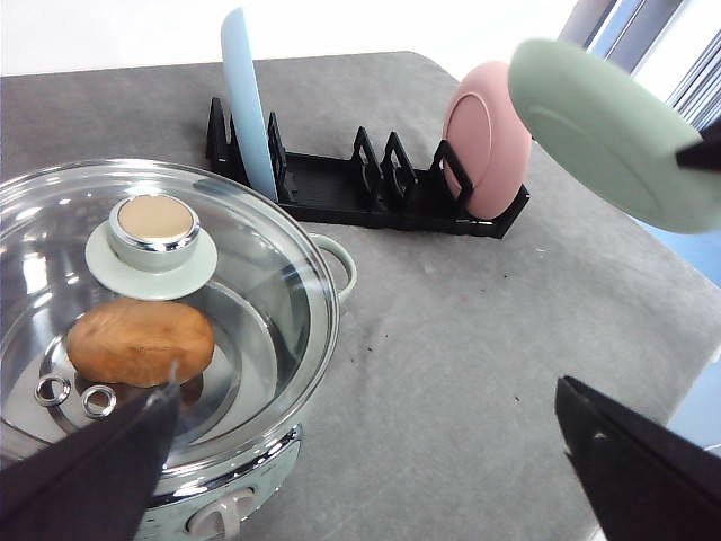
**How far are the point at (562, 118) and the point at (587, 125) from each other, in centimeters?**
2.6 centimeters

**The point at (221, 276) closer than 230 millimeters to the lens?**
Nope

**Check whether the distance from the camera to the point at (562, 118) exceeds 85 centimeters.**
Nope

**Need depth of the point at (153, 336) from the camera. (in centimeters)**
34.2 centimeters

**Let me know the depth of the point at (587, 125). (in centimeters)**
39.4 centimeters

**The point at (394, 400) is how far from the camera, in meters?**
0.490 meters

